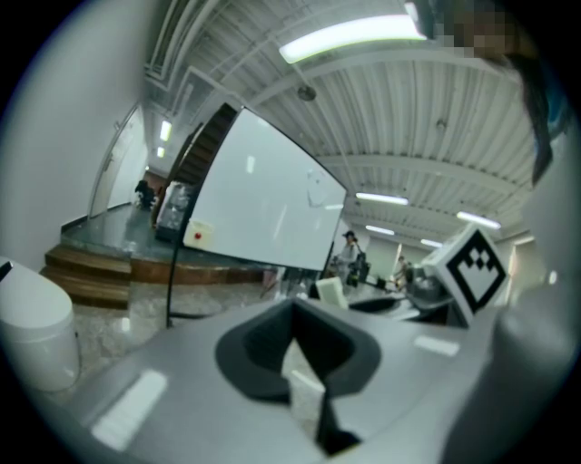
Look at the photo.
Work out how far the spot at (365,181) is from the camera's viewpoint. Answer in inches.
Approx. 116.9 inches.
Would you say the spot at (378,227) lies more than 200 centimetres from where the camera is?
Yes.
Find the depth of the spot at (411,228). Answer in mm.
Approx. 3684 millimetres.
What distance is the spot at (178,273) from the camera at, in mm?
Approx. 1418 millimetres.
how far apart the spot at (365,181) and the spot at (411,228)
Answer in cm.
Approx. 256.5 centimetres.
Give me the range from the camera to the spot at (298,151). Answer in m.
Approx. 0.930 metres.
